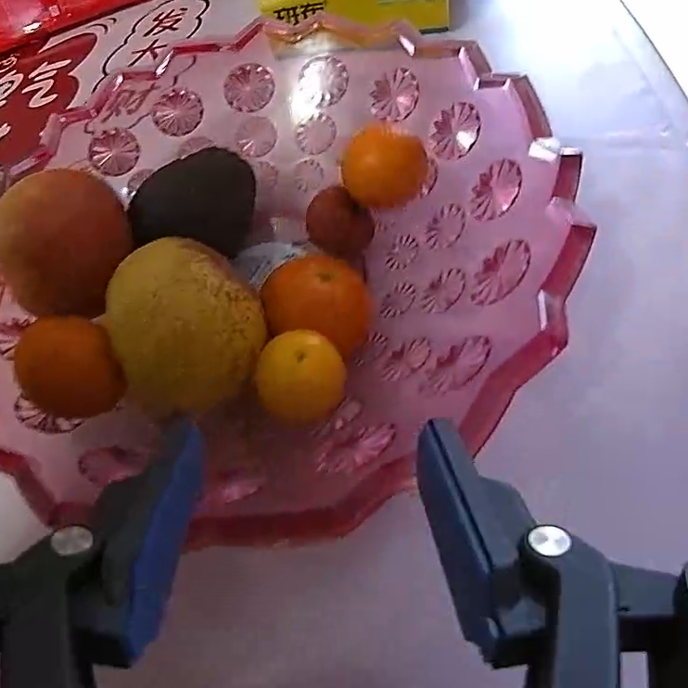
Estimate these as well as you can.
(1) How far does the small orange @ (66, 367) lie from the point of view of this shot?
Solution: ~7.4 inches
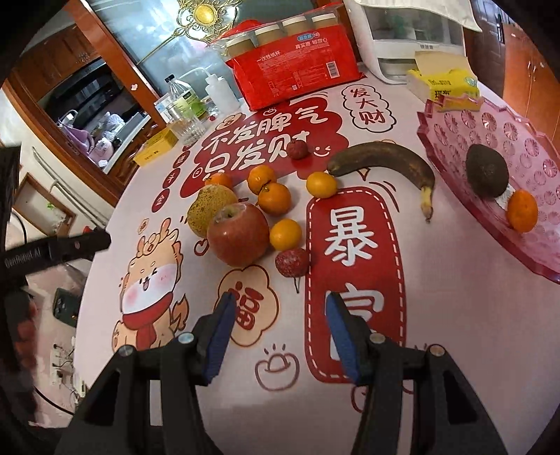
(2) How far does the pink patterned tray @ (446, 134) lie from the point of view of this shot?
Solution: ~7.1 inches
